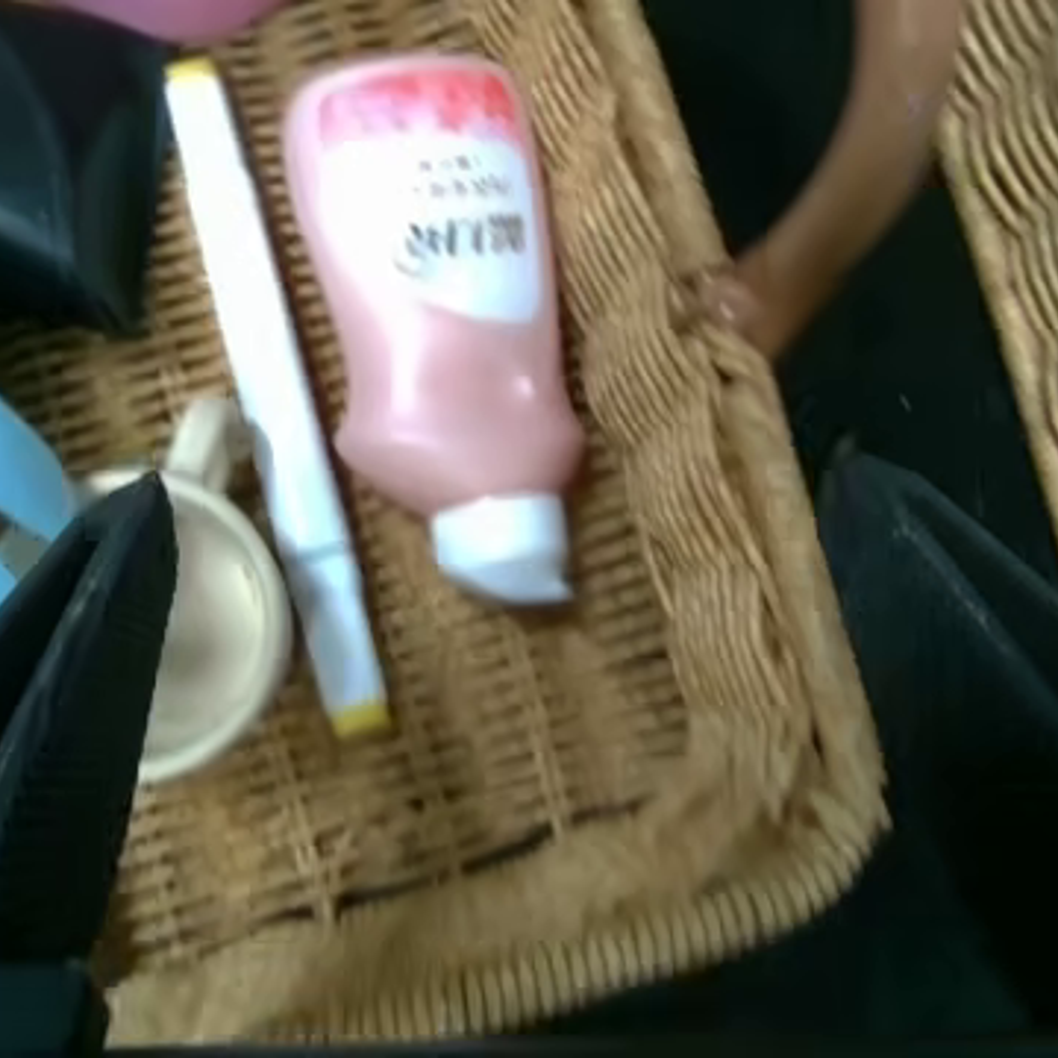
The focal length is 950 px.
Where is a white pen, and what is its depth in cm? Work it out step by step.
Position in the image: (268, 383)
Edges: (186, 60), (364, 730)
Size in pixels = √((364 - 186)² + (730 - 60)²) = 693 px
Actual size ≈ 15.8 cm
Distance = focal length × actual size / size in pixels = 950 × 15.8 / 693 = 21.7 cm
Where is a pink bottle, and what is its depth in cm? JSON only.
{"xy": [433, 280], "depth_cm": 19.0}
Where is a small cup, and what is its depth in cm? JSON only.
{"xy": [204, 601], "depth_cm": 18.0}
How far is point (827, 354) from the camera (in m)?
0.236
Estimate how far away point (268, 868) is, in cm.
20.1
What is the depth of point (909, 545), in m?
0.102
